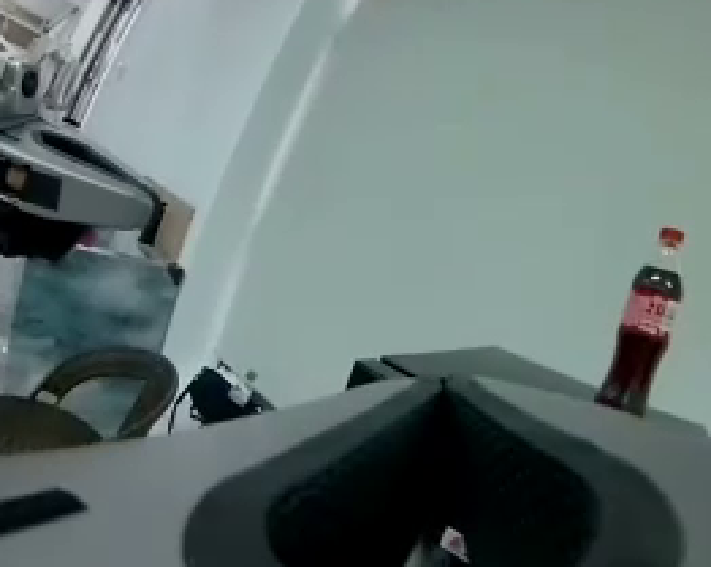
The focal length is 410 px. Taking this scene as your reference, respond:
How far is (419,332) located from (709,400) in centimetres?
72.3

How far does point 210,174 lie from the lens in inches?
58.29

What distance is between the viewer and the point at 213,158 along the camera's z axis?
1488 mm

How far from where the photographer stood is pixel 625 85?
792mm

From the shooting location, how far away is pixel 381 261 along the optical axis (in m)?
1.228

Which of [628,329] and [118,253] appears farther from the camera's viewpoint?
[118,253]

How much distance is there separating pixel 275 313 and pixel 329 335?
261mm

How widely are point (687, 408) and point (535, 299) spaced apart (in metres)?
0.422

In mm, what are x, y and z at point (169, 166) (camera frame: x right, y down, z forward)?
(-823, -470, 1720)

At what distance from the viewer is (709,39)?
64.3 centimetres

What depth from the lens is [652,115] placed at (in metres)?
0.752

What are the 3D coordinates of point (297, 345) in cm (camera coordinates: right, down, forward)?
(-19.5, 20.9, 142.2)

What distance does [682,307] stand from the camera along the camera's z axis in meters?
0.720

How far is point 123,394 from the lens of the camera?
125.5 centimetres

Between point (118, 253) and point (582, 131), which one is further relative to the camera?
point (118, 253)

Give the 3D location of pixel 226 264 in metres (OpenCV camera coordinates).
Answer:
(-0.484, -0.061, 1.571)

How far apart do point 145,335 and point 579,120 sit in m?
1.523

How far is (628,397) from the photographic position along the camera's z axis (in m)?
0.408

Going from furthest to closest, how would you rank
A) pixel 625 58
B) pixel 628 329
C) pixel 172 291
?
pixel 172 291
pixel 625 58
pixel 628 329

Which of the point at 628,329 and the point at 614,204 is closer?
the point at 628,329

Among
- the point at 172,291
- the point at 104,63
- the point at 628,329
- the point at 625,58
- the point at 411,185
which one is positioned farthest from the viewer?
the point at 104,63

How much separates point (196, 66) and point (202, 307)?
112.4cm

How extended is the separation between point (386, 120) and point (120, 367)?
1.096m
